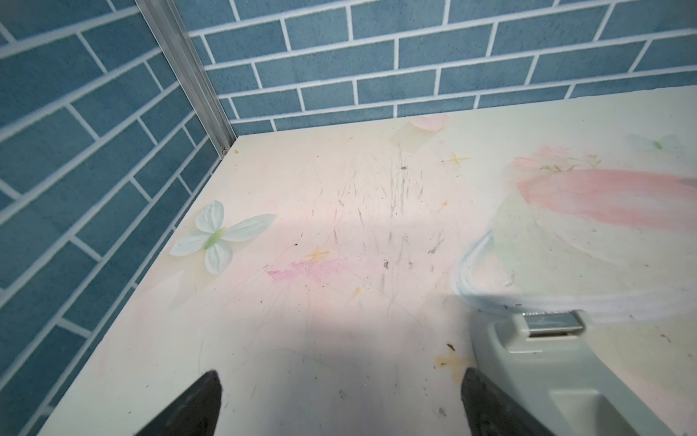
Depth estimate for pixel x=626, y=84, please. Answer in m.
0.346
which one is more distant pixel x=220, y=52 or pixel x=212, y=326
pixel x=220, y=52
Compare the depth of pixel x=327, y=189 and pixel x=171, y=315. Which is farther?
pixel x=327, y=189
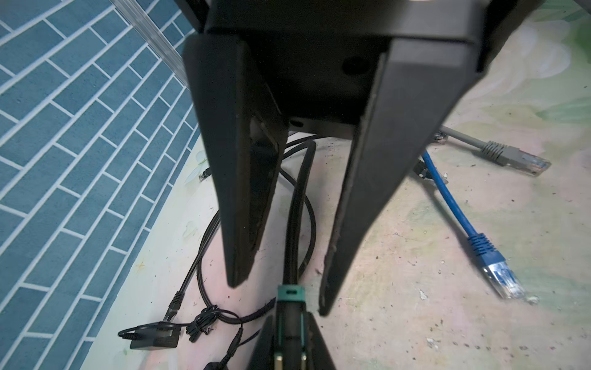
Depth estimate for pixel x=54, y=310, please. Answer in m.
0.363
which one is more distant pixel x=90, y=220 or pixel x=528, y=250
pixel x=90, y=220
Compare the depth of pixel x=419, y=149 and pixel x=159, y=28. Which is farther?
pixel x=159, y=28
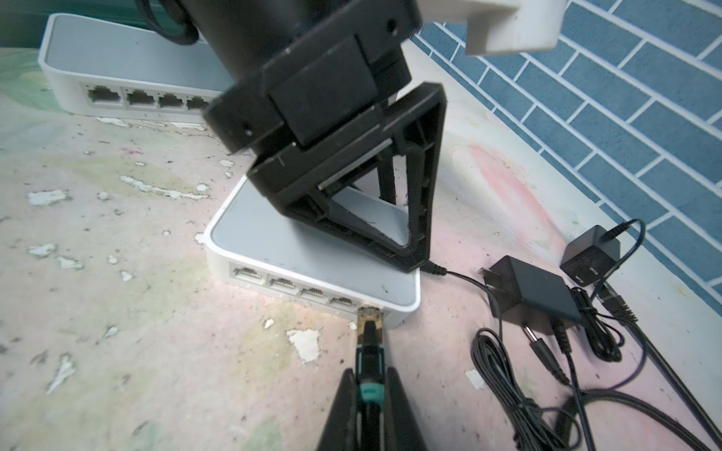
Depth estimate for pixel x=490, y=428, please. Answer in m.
0.126
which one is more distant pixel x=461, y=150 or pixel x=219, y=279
pixel x=461, y=150
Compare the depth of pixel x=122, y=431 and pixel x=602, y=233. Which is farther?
pixel x=602, y=233
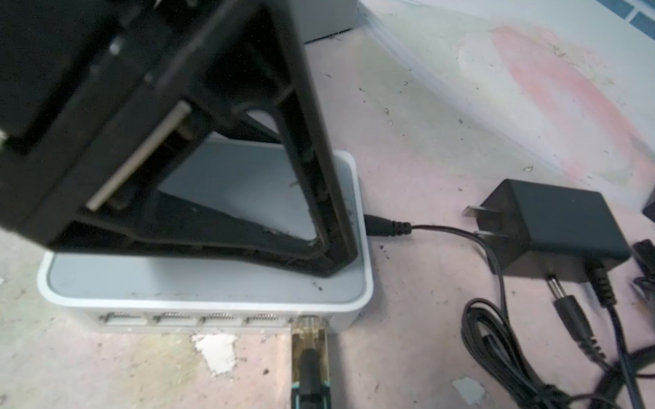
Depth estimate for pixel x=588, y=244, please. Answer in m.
0.146
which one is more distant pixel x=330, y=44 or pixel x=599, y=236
pixel x=330, y=44
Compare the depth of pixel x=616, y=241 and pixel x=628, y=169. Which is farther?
pixel x=628, y=169
